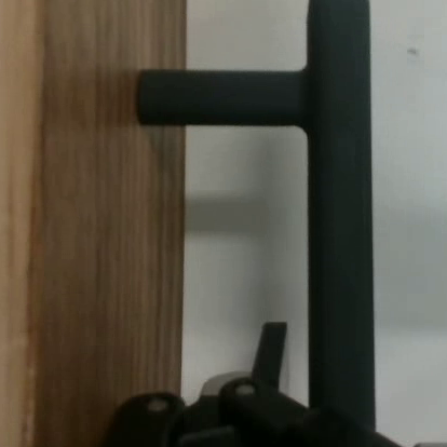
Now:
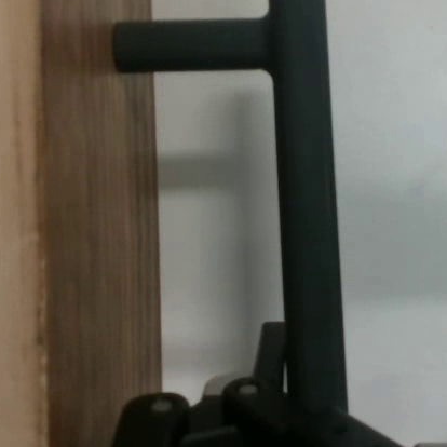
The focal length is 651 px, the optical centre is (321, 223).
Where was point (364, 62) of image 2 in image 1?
out of view
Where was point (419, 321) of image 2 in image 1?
out of view
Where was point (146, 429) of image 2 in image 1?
on the gripper
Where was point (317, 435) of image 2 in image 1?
on the gripper
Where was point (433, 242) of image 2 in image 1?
out of view
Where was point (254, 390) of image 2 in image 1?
on the gripper
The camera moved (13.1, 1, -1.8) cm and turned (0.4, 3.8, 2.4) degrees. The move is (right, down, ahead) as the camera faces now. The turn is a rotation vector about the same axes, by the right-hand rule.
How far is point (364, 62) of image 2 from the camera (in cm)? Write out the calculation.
Same point in image 1: out of view, so can't triangulate
Estimated depth: about 25.2 cm
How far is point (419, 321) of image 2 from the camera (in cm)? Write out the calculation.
Same point in image 1: out of view, so can't triangulate
Estimated depth: about 24.4 cm
